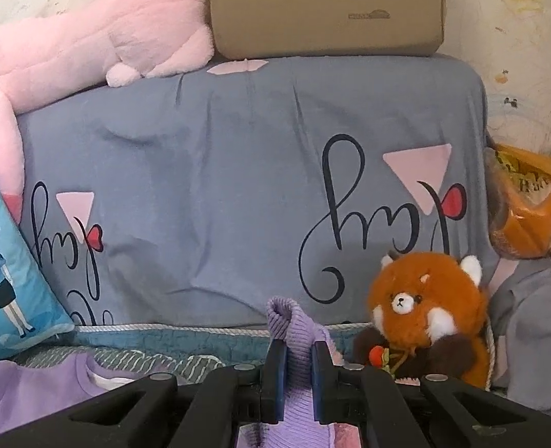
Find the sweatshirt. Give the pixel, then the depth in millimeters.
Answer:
(39, 387), 493 millimeters

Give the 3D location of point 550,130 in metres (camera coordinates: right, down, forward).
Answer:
(0.543, -0.205, 0.606)

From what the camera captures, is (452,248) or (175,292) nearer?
(452,248)

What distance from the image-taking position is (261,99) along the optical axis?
55.1 cm

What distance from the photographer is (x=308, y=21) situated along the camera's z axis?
20.85 inches

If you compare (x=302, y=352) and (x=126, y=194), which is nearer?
(x=302, y=352)

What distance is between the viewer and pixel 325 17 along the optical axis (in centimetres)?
52.2

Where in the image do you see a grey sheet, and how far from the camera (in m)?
(249,191), 0.570 m

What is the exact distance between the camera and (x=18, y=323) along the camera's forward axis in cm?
57.9

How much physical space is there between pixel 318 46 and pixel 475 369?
49.4cm

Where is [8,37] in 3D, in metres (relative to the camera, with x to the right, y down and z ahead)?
(-0.566, -0.409, 0.590)

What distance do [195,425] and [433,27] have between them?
589mm

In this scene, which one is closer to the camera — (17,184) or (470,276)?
(470,276)

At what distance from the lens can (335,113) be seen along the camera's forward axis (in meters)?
0.531

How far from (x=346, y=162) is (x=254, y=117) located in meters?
0.150

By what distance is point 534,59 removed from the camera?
569mm

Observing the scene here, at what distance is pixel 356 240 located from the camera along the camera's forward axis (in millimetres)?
550

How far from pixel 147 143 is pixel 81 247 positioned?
0.794 ft

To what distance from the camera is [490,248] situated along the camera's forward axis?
0.477 m
